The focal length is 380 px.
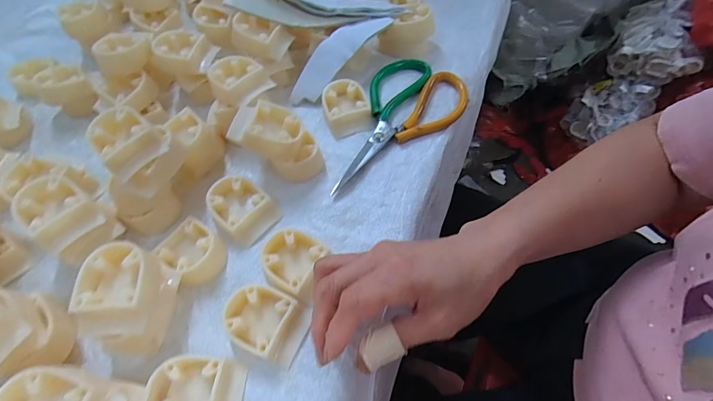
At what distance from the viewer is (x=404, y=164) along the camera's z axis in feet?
1.193

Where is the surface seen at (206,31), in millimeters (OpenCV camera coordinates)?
(-182, -205, 458)

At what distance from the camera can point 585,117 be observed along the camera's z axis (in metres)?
1.089

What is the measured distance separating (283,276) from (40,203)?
0.662 feet

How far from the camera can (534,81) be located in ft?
3.567

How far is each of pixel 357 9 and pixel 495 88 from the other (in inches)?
30.97

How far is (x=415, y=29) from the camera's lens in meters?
0.427

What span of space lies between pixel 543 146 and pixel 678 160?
1.065 m

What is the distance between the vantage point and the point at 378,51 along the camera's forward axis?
18.10 inches

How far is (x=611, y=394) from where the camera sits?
252mm

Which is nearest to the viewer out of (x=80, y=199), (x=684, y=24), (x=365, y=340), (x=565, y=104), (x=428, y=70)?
(x=365, y=340)

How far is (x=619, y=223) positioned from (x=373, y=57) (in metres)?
0.313

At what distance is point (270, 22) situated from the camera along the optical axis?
0.410 metres

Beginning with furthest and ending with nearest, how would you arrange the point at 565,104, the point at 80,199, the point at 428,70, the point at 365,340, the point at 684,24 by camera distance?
the point at 565,104
the point at 684,24
the point at 428,70
the point at 80,199
the point at 365,340

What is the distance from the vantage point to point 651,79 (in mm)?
1007

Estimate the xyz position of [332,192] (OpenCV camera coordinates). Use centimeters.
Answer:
(-2.2, -0.7, 35.2)

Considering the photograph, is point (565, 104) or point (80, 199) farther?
point (565, 104)

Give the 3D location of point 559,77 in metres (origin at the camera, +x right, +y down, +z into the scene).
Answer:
(0.615, -0.373, 1.147)

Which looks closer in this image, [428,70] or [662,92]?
[428,70]

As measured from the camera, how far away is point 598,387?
267 mm

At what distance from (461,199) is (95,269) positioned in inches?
15.97

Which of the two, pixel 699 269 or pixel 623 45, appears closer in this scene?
pixel 699 269

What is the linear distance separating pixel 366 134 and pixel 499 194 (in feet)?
3.022
